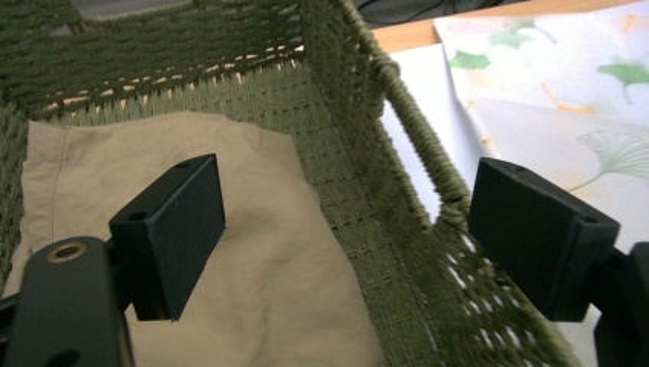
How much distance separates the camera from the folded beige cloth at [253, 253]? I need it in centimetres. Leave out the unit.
18.5
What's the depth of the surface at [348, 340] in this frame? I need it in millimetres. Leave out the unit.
183
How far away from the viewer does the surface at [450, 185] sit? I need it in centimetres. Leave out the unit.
14.3
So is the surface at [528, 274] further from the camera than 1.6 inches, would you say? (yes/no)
yes
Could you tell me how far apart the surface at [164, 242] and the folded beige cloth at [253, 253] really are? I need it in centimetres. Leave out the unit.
11.6
